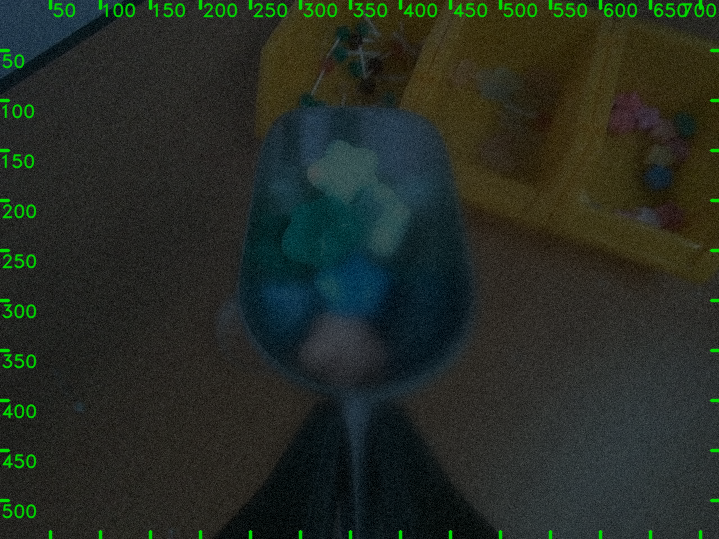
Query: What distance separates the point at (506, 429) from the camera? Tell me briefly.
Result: About 303 millimeters.
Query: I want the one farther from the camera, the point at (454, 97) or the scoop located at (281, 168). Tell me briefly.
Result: The point at (454, 97) is deeper.
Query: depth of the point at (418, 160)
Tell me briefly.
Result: I'd say 142 millimeters.
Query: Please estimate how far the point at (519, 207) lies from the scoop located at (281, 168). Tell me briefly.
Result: It's about 238 millimeters.
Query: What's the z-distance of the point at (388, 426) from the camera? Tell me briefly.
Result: Maybe 78 millimeters.
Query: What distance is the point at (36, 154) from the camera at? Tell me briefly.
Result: Roughly 382 millimeters.
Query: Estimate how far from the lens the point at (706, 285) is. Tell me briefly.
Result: Approximately 345 millimeters.
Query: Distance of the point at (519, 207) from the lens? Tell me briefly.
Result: That's 328 millimeters.
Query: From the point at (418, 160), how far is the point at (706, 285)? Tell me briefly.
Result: approx 332 millimeters
